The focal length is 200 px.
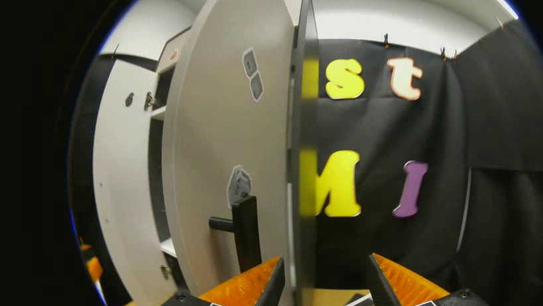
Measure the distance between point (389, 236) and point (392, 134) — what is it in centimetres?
50.3

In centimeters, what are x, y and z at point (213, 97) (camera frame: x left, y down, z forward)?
(5.5, -5.8, 16.7)

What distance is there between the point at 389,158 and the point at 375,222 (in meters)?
0.312

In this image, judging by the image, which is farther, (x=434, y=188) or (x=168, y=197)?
(x=434, y=188)

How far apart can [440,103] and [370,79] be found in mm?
359

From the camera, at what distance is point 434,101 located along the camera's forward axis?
659 millimetres

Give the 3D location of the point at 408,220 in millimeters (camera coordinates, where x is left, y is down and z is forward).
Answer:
(-571, 308, 652)

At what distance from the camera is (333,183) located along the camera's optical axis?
77.4 cm

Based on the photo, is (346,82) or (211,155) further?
(346,82)

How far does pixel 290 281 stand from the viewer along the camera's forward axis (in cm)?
30.5

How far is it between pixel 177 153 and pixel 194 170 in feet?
0.080

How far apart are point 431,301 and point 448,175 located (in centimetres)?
88.7

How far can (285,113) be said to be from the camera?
1.074 feet

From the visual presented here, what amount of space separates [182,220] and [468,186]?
1.034 m

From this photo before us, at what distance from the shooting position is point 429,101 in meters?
0.670

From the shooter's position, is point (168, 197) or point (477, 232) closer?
point (168, 197)

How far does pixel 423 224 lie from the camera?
622 millimetres

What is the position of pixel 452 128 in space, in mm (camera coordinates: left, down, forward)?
(-784, -189, 617)

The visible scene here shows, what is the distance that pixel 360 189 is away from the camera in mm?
738

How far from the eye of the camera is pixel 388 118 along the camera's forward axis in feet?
2.401

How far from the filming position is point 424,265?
0.573 m
